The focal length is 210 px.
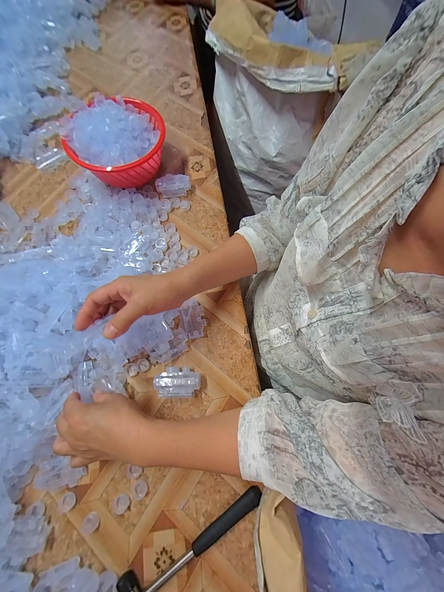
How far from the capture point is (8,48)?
498 mm

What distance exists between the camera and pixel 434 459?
0.450 feet

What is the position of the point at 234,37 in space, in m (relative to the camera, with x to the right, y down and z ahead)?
(0.027, -0.552, 0.443)

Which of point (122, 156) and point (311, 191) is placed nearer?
point (311, 191)

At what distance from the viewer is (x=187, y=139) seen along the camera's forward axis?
48.6 centimetres

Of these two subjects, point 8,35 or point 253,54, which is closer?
point 253,54

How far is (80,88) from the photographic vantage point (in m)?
0.552

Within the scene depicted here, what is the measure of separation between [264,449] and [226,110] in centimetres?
81.0

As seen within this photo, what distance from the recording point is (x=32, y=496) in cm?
30.3

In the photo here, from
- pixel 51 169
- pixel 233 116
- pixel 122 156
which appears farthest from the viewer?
pixel 233 116

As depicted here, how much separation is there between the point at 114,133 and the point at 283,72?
14.23 inches

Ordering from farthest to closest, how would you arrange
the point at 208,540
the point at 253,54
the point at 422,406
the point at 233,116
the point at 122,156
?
the point at 233,116, the point at 253,54, the point at 122,156, the point at 208,540, the point at 422,406

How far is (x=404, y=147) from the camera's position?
0.155 meters

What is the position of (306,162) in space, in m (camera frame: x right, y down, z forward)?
(0.098, -0.153, 0.240)

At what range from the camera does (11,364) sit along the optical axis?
0.305 meters

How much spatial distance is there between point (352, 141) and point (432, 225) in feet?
0.379

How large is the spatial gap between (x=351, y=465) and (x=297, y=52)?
2.216ft

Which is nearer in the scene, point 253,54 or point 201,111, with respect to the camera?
point 253,54

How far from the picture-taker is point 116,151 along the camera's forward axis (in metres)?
0.370

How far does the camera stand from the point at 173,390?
1.030 feet

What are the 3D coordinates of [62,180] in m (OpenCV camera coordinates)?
(-0.359, -0.259, 0.468)

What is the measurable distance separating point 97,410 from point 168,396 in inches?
3.71

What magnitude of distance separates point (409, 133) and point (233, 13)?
56.5 centimetres
